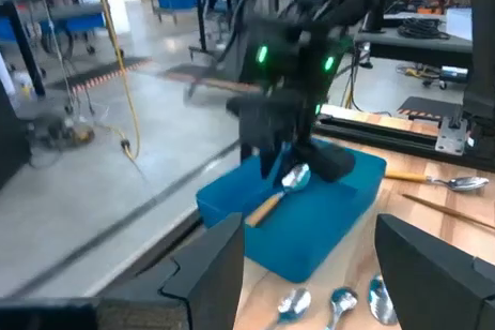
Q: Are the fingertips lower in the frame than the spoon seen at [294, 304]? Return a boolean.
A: false
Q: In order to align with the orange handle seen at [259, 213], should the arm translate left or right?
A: left
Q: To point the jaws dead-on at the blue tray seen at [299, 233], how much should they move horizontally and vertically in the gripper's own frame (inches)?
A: 0.7 inches right, 8.2 inches down
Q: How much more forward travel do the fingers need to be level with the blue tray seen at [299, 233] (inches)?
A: 13.6 inches
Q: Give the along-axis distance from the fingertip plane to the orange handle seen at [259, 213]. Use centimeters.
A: 37.5 centimeters
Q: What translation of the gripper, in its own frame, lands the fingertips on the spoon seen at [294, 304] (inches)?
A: 0.2 inches right, 8.7 inches down, 8.4 inches forward
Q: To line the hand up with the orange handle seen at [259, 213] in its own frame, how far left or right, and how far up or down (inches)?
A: 1.7 inches left, 7.5 inches down
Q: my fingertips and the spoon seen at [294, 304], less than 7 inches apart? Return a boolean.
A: false
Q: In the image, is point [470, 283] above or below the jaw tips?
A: below
